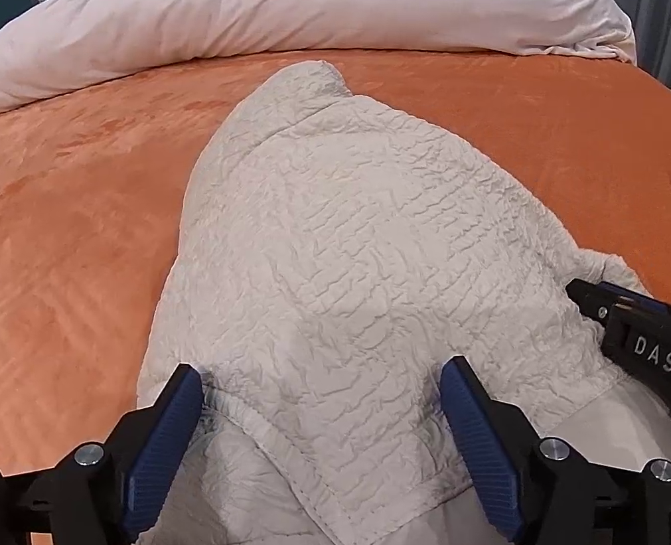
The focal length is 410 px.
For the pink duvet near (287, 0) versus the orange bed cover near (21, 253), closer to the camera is the orange bed cover.
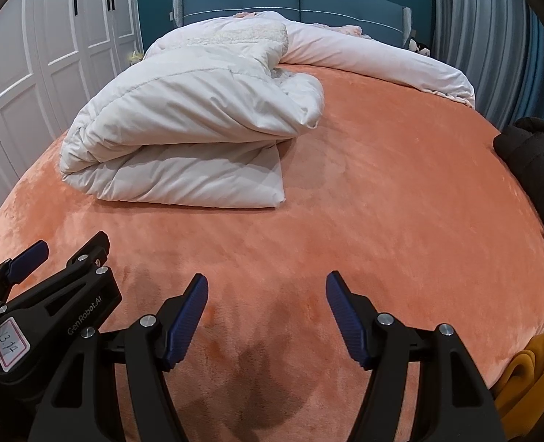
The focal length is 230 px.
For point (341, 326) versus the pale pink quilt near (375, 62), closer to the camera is point (341, 326).
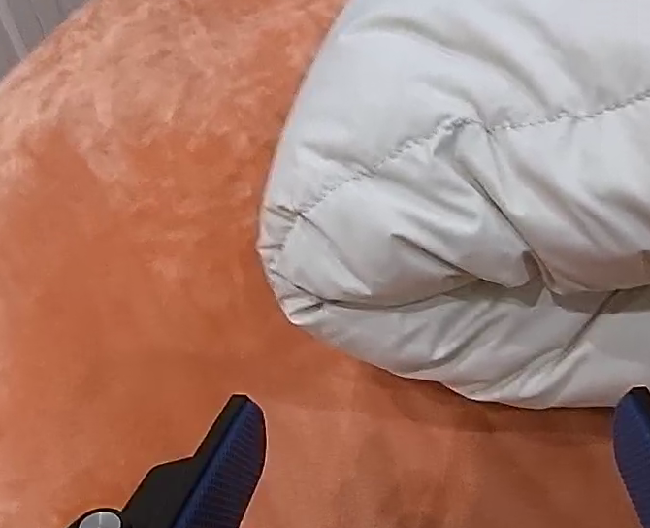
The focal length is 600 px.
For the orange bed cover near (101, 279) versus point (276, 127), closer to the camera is the orange bed cover near (101, 279).
